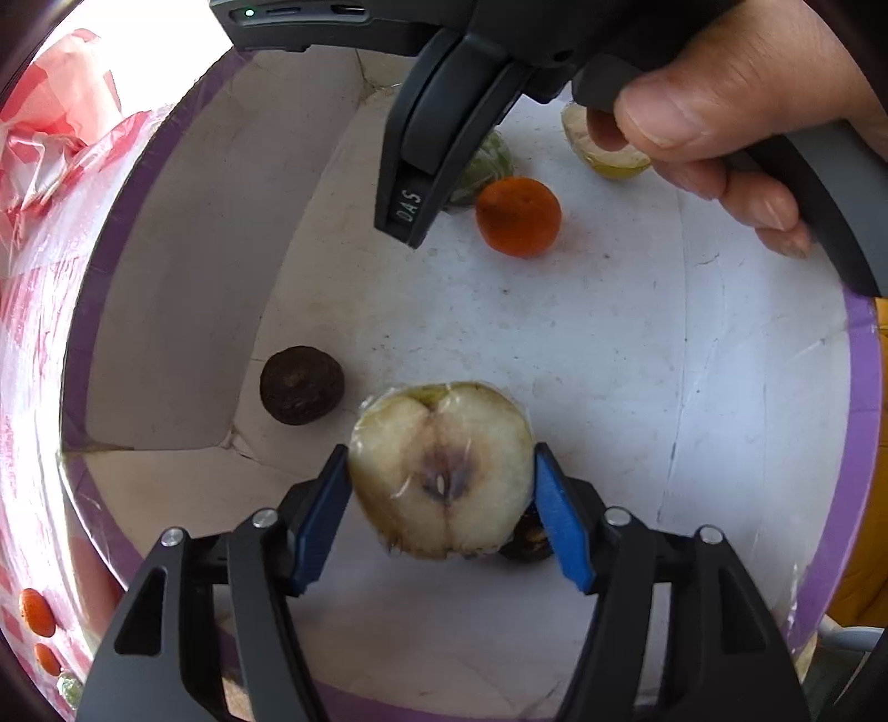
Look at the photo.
the plastic-wrapped yellow half apple located at column 439, row 460 est. width - 5.7 centimetres
line length the plastic-wrapped yellow half apple located at column 439, row 460 to the dark fruit located at column 300, row 382 - 7.7 centimetres
closer to viewer the plastic-wrapped yellow half apple located at column 439, row 460 vs the dark fruit located at column 300, row 382 - the plastic-wrapped yellow half apple
